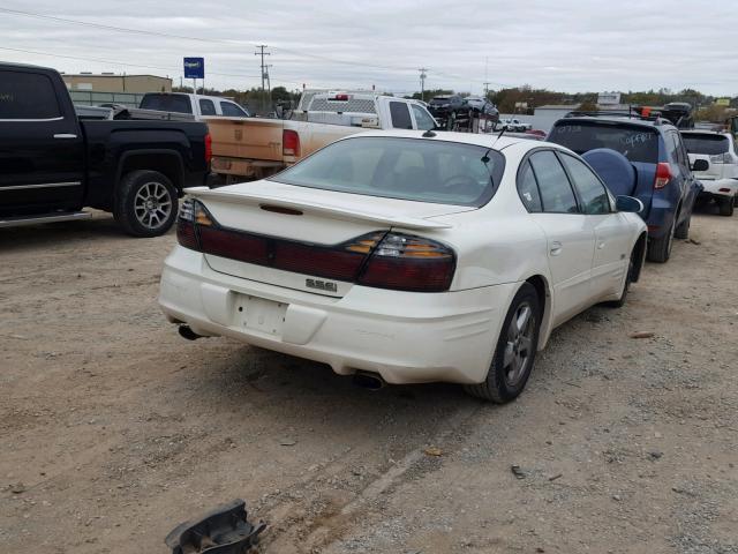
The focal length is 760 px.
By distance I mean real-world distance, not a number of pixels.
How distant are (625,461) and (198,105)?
14317mm

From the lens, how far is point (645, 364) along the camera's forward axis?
17.7 ft

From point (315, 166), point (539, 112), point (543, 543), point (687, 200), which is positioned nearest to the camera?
point (543, 543)

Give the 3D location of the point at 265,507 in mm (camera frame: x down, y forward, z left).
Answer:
(982, 3223, 440)

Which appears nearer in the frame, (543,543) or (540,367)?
(543,543)

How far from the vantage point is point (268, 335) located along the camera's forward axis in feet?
12.6

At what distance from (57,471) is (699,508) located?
2919 millimetres

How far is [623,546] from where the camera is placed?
3.08 meters

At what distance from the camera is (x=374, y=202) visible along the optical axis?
13.5 feet

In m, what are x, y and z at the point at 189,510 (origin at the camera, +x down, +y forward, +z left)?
(0.98, 3.17, 0.75)

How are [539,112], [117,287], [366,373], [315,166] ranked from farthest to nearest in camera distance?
[539,112] → [117,287] → [315,166] → [366,373]

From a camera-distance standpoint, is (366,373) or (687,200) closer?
(366,373)

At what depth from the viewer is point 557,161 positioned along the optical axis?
5312 millimetres

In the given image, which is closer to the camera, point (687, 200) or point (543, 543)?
point (543, 543)

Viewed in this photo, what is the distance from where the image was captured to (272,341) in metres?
3.82

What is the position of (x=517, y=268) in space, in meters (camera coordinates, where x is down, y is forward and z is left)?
(-0.05, 4.14, -0.81)

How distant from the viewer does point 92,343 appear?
205 inches

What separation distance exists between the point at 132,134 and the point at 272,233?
18.6ft

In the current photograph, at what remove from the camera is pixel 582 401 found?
465cm

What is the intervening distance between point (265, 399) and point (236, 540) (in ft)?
5.22

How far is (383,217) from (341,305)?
47 cm

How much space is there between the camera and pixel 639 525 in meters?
3.24

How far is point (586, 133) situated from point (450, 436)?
616cm
